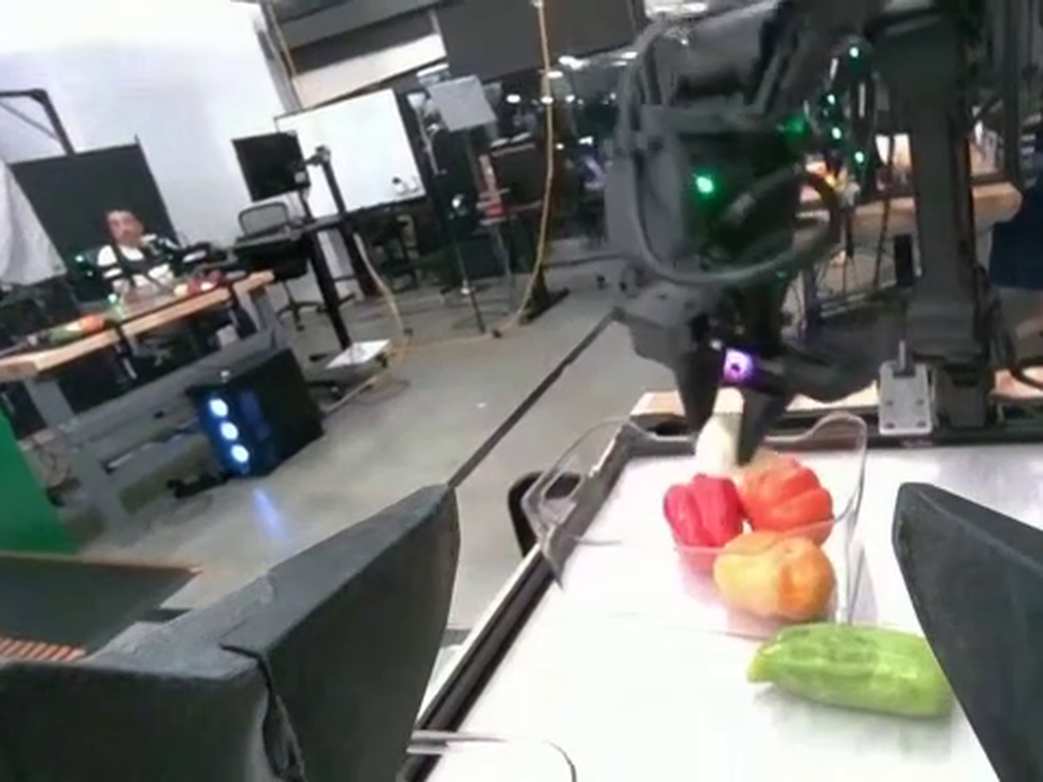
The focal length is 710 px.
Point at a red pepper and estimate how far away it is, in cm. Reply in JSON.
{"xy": [702, 509], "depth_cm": 58.3}
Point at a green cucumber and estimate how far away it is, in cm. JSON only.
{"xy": [868, 670], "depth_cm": 42.5}
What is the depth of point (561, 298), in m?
5.112
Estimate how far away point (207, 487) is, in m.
3.259
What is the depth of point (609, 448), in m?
0.813
